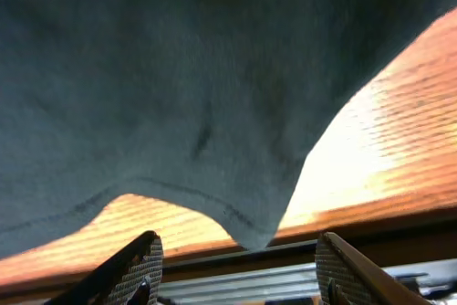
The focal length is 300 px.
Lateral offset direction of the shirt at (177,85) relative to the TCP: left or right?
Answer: left
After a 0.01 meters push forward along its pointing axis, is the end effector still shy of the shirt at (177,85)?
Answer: yep
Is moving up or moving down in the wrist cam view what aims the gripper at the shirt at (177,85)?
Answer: up
